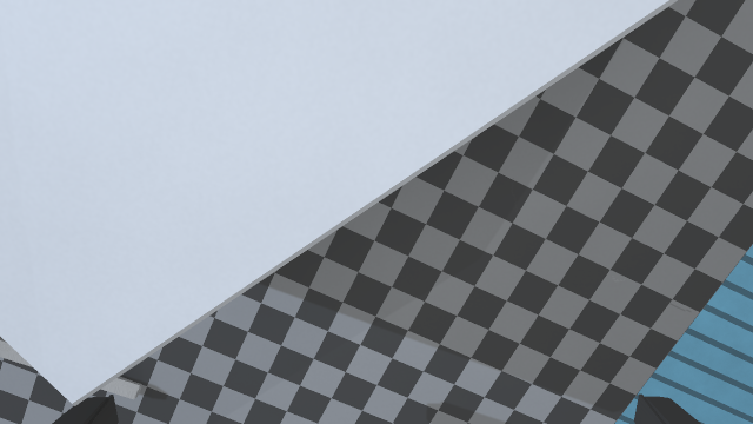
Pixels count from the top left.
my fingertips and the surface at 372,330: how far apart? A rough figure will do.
The surface at 372,330 is 4 centimetres away.

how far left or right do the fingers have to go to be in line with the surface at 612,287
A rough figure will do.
Roughly 6 centimetres to the right.

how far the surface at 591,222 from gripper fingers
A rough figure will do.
I'd put it at 7 centimetres.

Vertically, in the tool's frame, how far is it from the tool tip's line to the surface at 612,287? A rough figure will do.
1 centimetre up relative to the gripper axis.

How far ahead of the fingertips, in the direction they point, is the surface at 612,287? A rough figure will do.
About 4 centimetres along the axis.

